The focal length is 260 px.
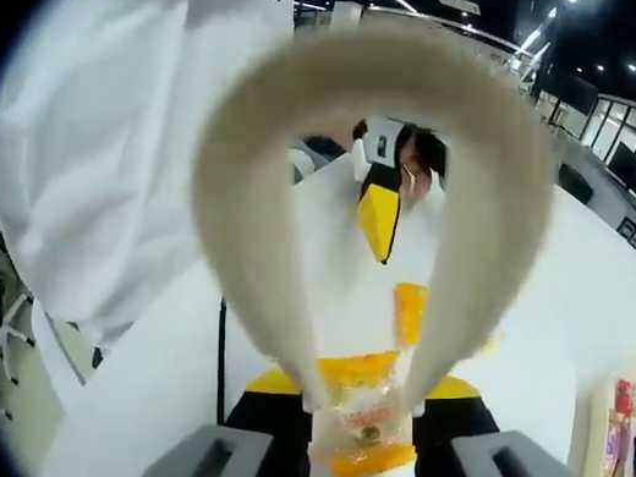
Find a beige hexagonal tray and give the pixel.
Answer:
(601, 442)

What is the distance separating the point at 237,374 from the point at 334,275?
99mm

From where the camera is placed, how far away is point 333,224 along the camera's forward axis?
0.233 metres

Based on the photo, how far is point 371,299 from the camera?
0.580 ft

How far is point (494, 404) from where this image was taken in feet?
0.380

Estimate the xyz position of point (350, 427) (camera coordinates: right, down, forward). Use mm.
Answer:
(13, 100, 109)

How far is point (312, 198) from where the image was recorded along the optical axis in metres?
0.258

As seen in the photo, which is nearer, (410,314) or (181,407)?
(181,407)

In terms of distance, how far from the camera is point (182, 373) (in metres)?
0.127

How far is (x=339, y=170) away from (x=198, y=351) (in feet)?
0.806

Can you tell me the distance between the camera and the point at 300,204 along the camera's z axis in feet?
0.823

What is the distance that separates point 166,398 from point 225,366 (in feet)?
0.152

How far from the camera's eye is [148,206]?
0.174 meters

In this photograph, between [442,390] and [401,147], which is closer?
[442,390]

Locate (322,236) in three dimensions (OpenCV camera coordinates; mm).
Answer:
(4, -2, 220)

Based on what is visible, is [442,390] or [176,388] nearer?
[442,390]

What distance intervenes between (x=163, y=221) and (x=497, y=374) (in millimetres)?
288

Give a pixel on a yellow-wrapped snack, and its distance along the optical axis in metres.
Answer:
(362,426), 0.108 metres

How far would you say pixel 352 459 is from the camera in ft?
0.319
